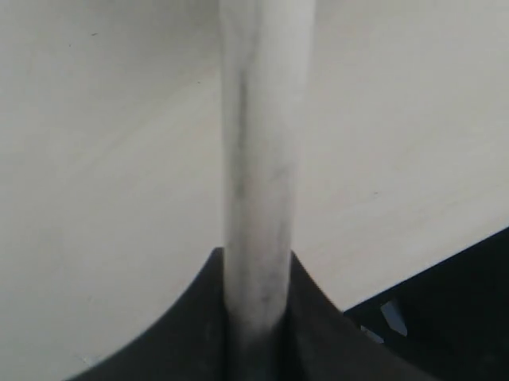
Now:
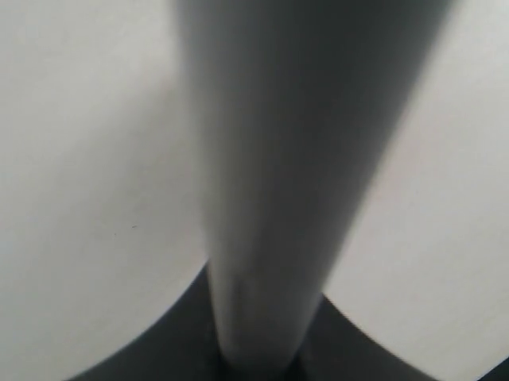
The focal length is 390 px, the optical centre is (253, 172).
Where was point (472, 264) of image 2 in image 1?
out of view
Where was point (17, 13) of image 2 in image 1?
out of view
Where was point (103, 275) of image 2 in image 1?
[60, 99]
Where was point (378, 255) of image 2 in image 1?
[423, 77]
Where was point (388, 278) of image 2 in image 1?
[431, 106]
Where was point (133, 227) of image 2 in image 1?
[88, 35]
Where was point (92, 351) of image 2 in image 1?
[63, 188]
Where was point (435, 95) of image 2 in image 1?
out of view
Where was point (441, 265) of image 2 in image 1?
[505, 90]
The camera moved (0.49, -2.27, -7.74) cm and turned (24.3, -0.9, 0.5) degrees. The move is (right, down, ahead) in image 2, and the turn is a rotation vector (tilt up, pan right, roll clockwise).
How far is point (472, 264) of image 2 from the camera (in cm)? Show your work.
Match in image 1: out of view, so can't triangulate
Depth ~ 30.5 cm
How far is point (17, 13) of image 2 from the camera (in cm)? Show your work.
Match in image 1: out of view, so can't triangulate
Depth ~ 36.4 cm
